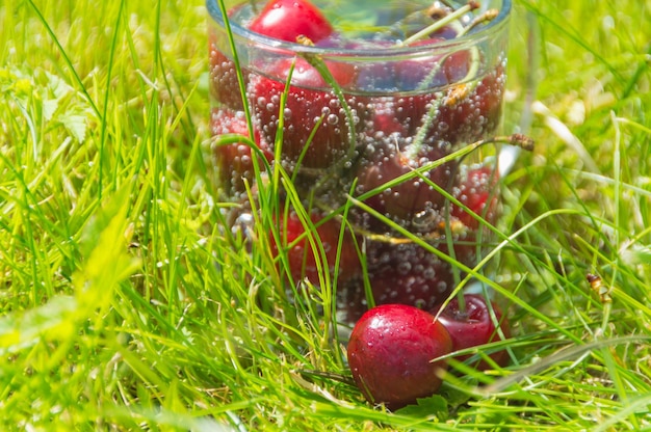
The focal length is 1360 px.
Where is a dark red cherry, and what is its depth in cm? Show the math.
Location: (306, 112)
Opposite edges: (259, 75), (352, 151)
Span in the image = sqrt((352 - 259)**2 + (151 - 75)**2) = 120 px
Actual span ~ 2.6 cm
Distance = focal length * actual span / span in the image = 1360 * 2.6 / 120 = 29.5 cm
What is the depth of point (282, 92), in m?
0.294
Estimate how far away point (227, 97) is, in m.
0.318
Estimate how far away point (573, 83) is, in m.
0.399
